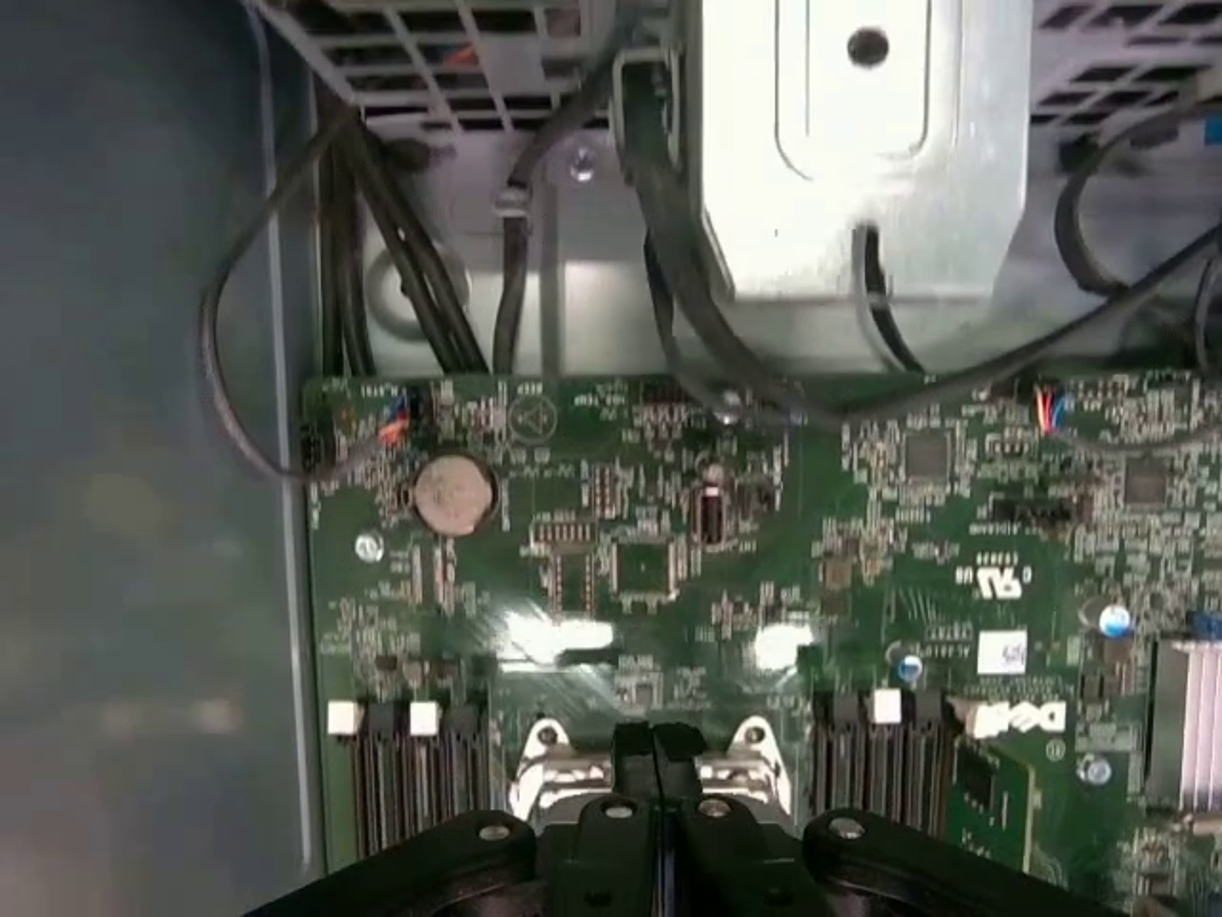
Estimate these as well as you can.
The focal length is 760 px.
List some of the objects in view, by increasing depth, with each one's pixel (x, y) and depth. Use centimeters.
black cable: [873, 291]; 11.3 cm
black cable: [663, 201]; 12.2 cm
black cable: [594, 92]; 16.3 cm
black cable: [1074, 251]; 17.9 cm
black cable: [1205, 295]; 18.3 cm
silver coin cell battery: [453, 495]; 19.2 cm
silver metal bracket: [552, 782]; 19.4 cm
silver heat sink: [1184, 755]; 19.4 cm
black cable: [419, 247]; 19.9 cm
black memory slot: [915, 742]; 20.0 cm
green circuit board: [965, 608]; 20.0 cm
black memory slot: [367, 749]; 20.1 cm
black memory slot: [881, 776]; 20.2 cm
black cable: [434, 327]; 20.2 cm
black memory slot: [361, 814]; 20.5 cm
black cable: [329, 260]; 20.6 cm

